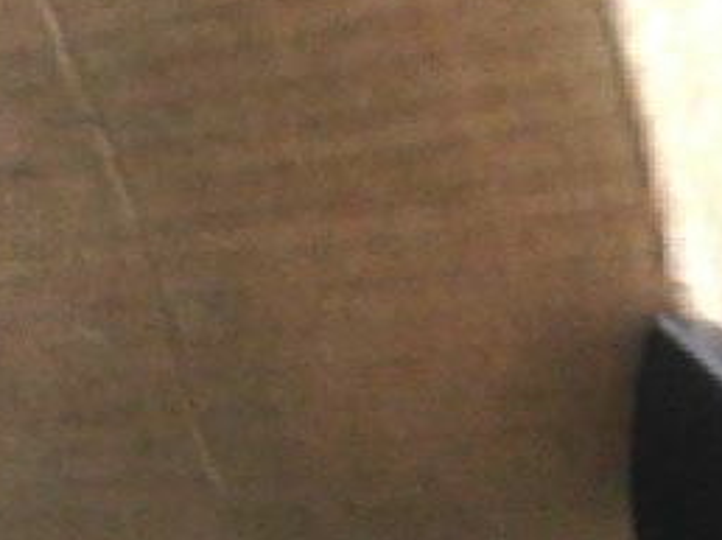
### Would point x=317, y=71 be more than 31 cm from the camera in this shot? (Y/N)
N

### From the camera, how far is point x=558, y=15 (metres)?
0.115 m, roughly.

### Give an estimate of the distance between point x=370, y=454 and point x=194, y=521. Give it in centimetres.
Looks like 2.5 cm.

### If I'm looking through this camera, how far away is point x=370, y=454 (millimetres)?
Maybe 144 mm.

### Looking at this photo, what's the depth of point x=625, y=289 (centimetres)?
That's 12.6 cm.

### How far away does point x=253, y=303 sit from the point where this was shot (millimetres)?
Looks like 139 mm.

